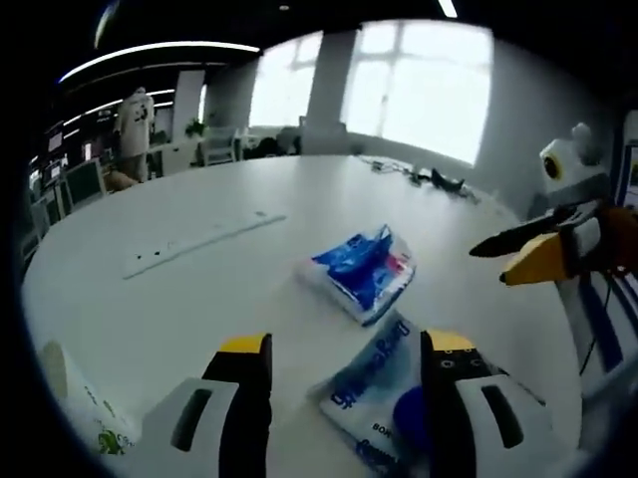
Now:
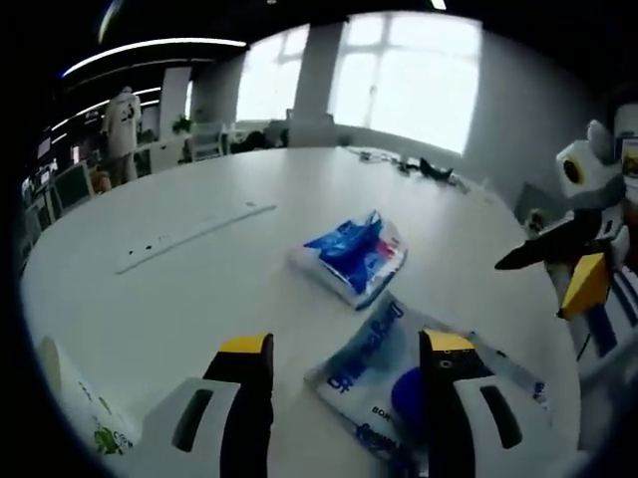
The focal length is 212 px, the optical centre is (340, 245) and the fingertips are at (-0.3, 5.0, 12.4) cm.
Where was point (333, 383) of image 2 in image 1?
[336, 399]
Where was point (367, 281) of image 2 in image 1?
[375, 297]
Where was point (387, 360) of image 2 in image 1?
[390, 379]
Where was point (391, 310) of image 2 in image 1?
[397, 328]
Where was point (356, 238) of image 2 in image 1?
[365, 253]
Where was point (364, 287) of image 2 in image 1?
[371, 303]
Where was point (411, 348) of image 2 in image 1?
[414, 365]
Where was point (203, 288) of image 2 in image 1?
[210, 297]
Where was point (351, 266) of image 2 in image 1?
[359, 282]
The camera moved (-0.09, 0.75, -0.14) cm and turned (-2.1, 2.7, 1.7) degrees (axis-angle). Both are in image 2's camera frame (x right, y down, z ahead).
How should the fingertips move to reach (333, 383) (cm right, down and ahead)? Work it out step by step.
In image 1: (336, 399)
Lens distortion: too large to triangulate
Estimated depth ≈ 11.9 cm
Right of the camera ≈ -0.4 cm
Down from the camera ≈ 9.1 cm
From the fingertips = (right, down, depth) − fingertips = (-0.4, 9.1, 11.9) − (-0.3, 5.0, 12.4) = (-0.1, 4.1, -0.5) cm
If I closed now, would that point be between the fingertips? no
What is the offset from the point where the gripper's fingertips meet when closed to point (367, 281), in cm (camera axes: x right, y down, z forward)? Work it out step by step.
In image 1: (375, 297)
Lens distortion: small
With the camera's turn undone = (375, 297) rotated by (2.1, -2.7, -1.7) degrees = (366, 288)
Disparity in y = 288 − 281 = 7 px, too small to triangulate
Estimated depth ≈ 22.1 cm
Right of the camera = (x − centre x) × depth / focal length = (367 − 340) × 22.1 / 212 = 2.8 cm
Down from the camera = (y − centre y) × depth / focal length = (281 − 245) × 22.1 / 212 = 3.8 cm
From the fingertips = (right, down, depth) − fingertips = (2.8, 3.8, 22.1) − (-0.3, 5.0, 12.4) = (3.1, -1.2, 9.7) cm
If I closed now, would that point be between the fingertips? no
